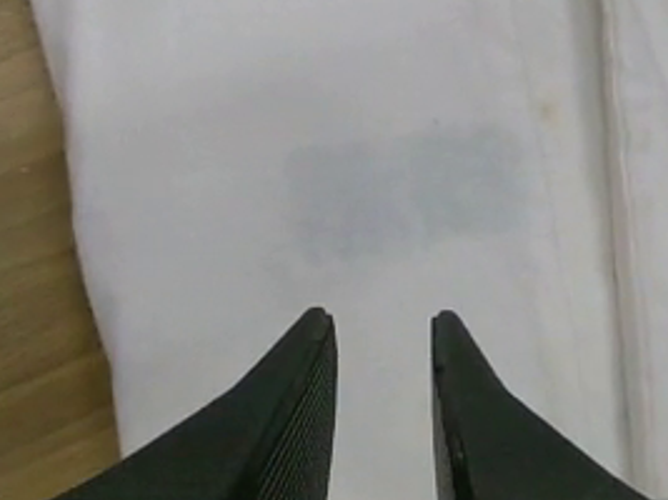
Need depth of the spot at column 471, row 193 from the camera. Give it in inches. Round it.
roughly 10 in
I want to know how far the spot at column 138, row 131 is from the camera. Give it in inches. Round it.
roughly 9 in
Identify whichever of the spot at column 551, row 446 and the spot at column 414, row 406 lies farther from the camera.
the spot at column 414, row 406
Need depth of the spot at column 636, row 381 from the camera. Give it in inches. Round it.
roughly 10 in
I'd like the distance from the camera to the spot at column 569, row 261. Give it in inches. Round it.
roughly 10 in
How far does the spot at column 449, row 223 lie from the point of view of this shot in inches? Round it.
roughly 10 in
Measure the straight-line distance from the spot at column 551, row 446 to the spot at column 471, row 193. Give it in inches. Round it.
roughly 6 in
